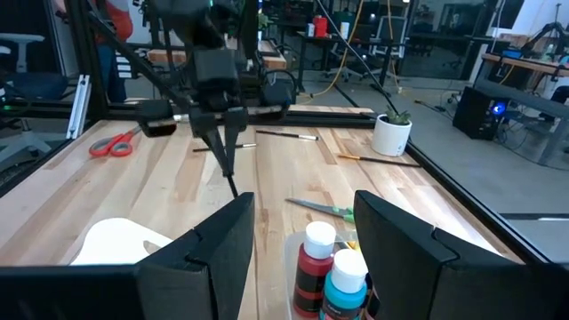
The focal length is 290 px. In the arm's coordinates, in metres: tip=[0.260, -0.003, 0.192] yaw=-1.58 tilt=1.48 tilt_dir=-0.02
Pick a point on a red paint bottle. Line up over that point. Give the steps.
Red paint bottle: at (315, 250)
Where the gripper would land: below the picture
Gap right in the picture ≈ 0.021 m
Gap up in the picture ≈ 0.097 m
Picture right, in the arm's axes = (cos(yaw), sin(yaw)) = (cos(-1.58), sin(-1.58)) = (-0.009, -1.000)
Picture up, in the arm's axes = (-sin(yaw), cos(yaw)) = (1.000, -0.009)
Move = gap right · picture right + gap up · picture up = 0.021 · (-0.009, -1.000) + 0.097 · (1.000, -0.009) = (0.097, -0.022) m
Target = tip + move = (0.260, -0.003) + (0.097, -0.022) = (0.357, -0.025) m
Distance to move = √(0.097² + (-0.022)²) = 0.099 m
Lined up before moving (within 0.02 m)? 0.099 ≥ 0.02, so no
